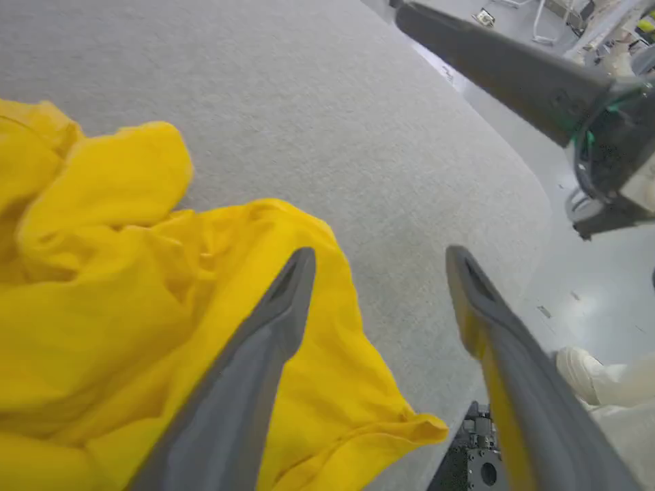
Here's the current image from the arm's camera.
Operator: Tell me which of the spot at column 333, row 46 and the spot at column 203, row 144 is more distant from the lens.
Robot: the spot at column 333, row 46
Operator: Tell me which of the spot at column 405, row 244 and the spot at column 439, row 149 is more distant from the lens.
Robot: the spot at column 439, row 149
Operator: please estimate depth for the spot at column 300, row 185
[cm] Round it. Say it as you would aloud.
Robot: twenty-two centimetres
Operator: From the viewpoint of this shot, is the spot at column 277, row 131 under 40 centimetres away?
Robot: yes
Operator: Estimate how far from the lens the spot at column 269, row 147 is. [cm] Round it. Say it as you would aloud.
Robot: twenty-two centimetres
